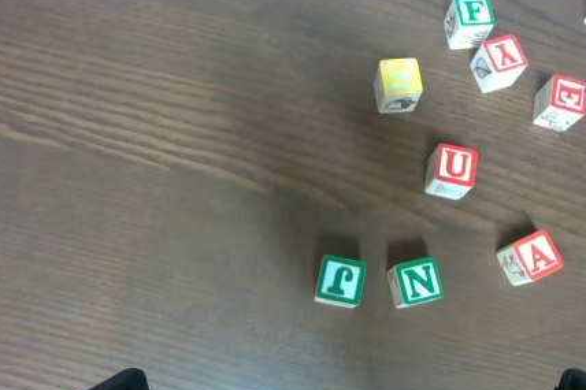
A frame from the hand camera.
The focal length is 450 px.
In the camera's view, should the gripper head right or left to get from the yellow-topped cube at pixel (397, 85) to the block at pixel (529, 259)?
Right

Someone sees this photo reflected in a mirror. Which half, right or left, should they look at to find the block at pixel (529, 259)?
Left

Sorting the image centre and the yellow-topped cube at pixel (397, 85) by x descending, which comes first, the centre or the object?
The object

